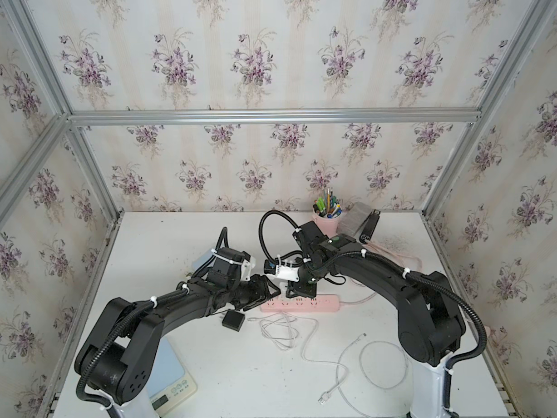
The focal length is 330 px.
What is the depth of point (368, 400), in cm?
82.2
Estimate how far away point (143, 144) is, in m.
1.044
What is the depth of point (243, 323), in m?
0.937
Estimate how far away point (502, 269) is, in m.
0.924
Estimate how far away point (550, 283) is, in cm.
77.6
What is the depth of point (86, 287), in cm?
105.8
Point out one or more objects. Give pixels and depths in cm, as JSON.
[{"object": "thin white USB cable", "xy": [340, 356], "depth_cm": 88.3}, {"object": "aluminium enclosure frame", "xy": [72, 116], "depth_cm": 93.5}]
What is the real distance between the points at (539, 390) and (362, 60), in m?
0.938
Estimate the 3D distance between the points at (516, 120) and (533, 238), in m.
0.312
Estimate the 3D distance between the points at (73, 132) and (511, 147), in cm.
121.8
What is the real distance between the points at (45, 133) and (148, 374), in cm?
71.0
